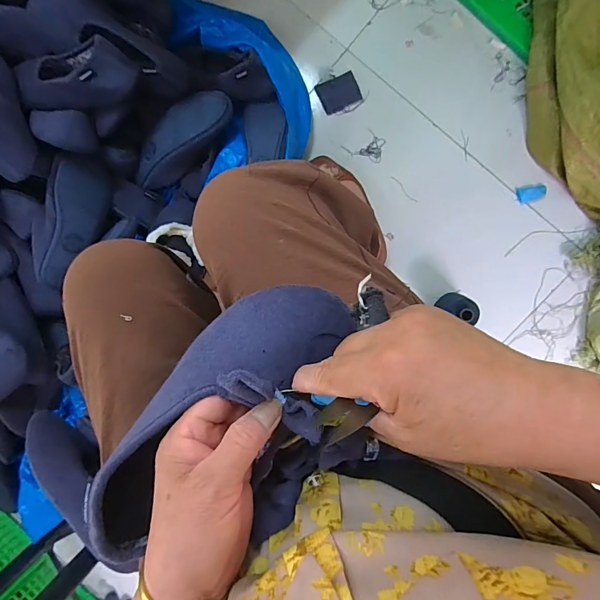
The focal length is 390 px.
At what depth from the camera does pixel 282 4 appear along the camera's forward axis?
784 mm

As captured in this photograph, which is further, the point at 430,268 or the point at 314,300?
the point at 430,268

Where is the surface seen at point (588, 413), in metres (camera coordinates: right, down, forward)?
(0.131, 0.052, 0.176)

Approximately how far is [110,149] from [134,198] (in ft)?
0.307

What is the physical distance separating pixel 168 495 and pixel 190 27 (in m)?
0.795

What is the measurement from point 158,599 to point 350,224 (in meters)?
0.323

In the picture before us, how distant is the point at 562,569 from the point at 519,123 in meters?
0.782

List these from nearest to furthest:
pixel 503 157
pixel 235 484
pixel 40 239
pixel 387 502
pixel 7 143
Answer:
pixel 235 484, pixel 387 502, pixel 7 143, pixel 40 239, pixel 503 157

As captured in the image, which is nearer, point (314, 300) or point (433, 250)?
point (314, 300)

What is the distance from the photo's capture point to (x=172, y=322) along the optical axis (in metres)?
0.337

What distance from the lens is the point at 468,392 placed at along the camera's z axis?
6.90 inches

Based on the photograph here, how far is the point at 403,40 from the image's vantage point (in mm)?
747

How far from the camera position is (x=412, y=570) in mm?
184

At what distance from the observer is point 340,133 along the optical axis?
77.1cm

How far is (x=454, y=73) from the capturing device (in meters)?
0.742

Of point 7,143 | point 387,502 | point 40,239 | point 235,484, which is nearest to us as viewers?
point 235,484

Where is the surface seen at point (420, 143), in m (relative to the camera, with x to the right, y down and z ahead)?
(0.232, -0.302, 0.746)

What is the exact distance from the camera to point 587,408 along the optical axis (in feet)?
0.582

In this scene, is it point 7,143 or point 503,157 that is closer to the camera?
point 7,143

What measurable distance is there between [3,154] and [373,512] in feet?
2.369

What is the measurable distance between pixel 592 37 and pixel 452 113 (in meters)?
0.226

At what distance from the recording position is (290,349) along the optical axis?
0.250 m

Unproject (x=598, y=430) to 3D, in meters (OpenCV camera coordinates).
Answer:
(0.134, 0.059, 0.174)
